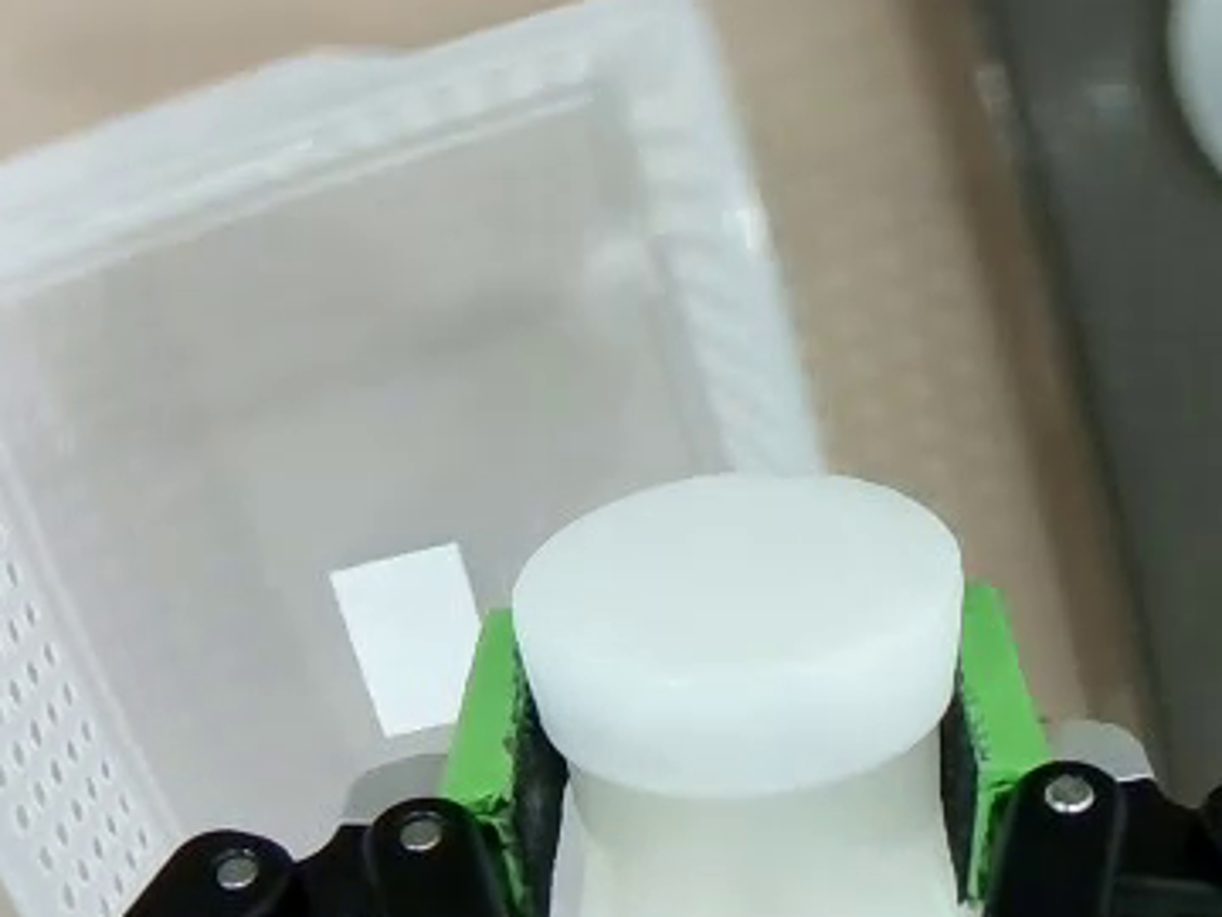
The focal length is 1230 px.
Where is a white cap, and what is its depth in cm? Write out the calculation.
Pixel: (734, 636)
Edges: (517, 636), (955, 636)
Size in pixels = 955 - 517 = 438 px
Actual size: about 4.7 cm
Distance = focal length * actual size / size in pixels = 1230 * 4.7 / 438 = 13.2 cm
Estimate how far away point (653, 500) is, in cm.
15.1
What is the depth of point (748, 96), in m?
0.310
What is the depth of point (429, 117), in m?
0.246
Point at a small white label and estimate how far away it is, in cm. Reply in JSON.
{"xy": [409, 613], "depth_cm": 31.9}
